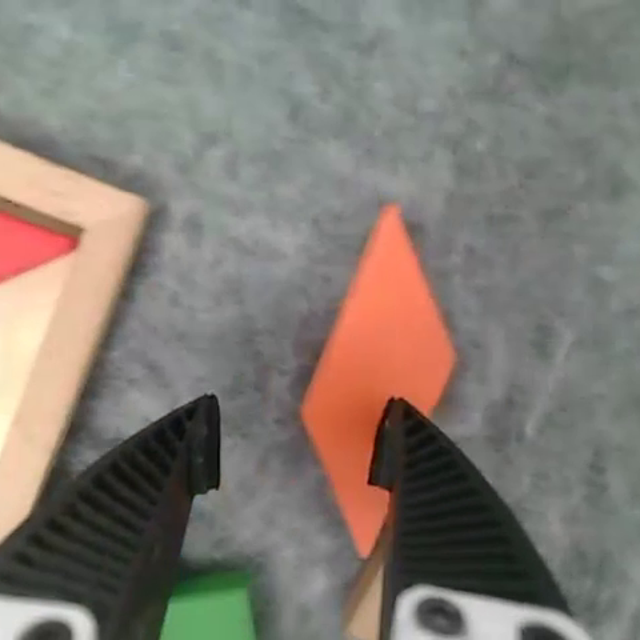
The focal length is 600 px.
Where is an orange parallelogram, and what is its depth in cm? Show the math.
Position in the image: (380, 334)
Opposite edges: (319, 357), (435, 404)
Apparent span = √((435 - 319)² + (404 - 357)²) = 125 px
Real span ≈ 2.8 cm
Depth = focal length · real span / apparent span = 600 · 2.8 / 125 = 13.4 cm
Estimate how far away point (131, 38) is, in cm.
12.7
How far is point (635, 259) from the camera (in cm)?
13.6
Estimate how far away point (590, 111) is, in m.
0.132
